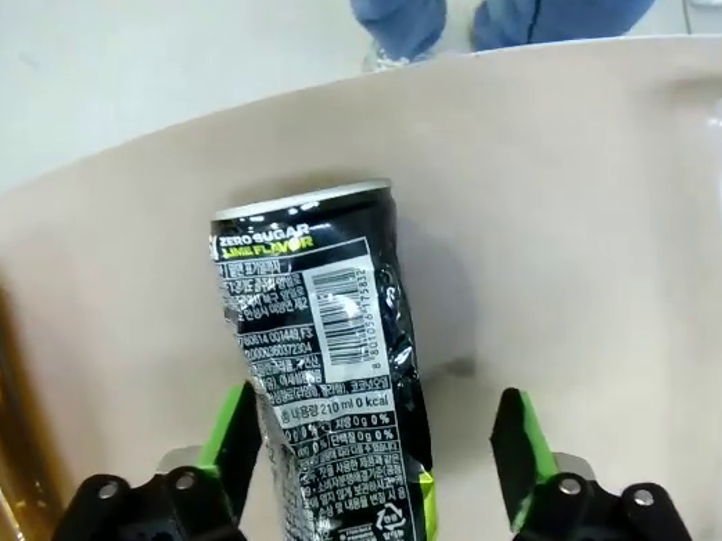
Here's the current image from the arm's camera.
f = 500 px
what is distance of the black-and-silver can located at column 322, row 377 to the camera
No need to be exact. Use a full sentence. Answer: In this image, the depth of the black-and-silver can located at column 322, row 377 is roughly 12 cm.
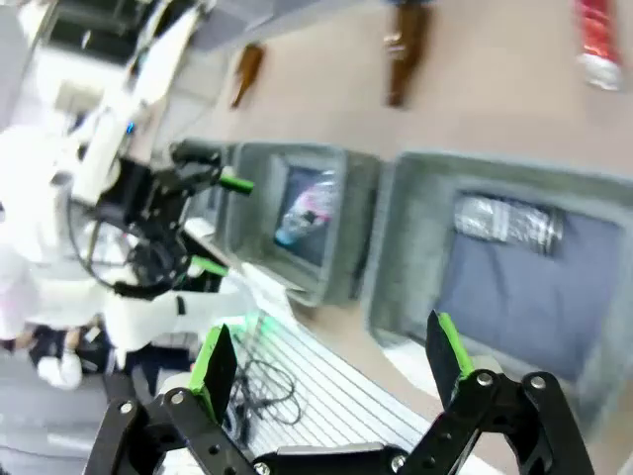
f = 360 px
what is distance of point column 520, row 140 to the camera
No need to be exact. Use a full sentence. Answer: In this image, the depth of point column 520, row 140 is roughly 37 cm.
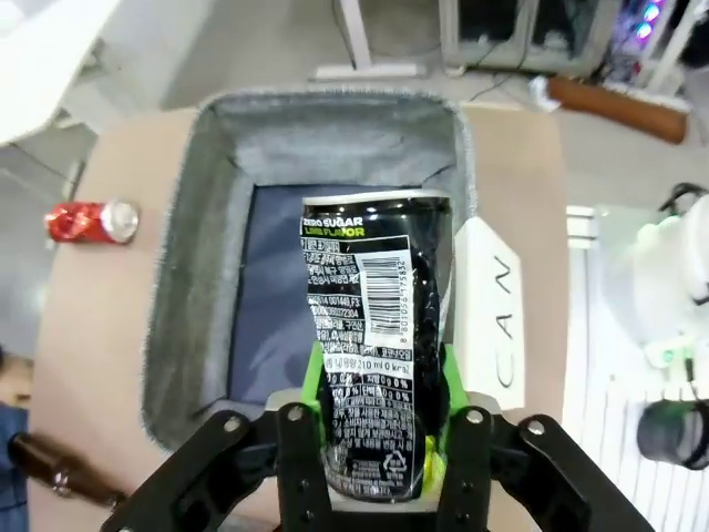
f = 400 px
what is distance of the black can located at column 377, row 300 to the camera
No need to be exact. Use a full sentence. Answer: In this image, the depth of the black can located at column 377, row 300 is roughly 12 cm.
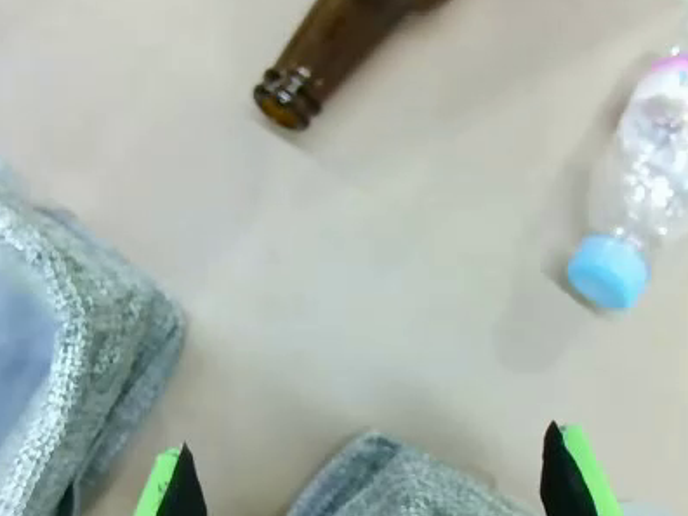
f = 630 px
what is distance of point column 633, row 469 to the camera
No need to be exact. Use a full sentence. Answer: In this image, the depth of point column 633, row 469 is roughly 25 cm.
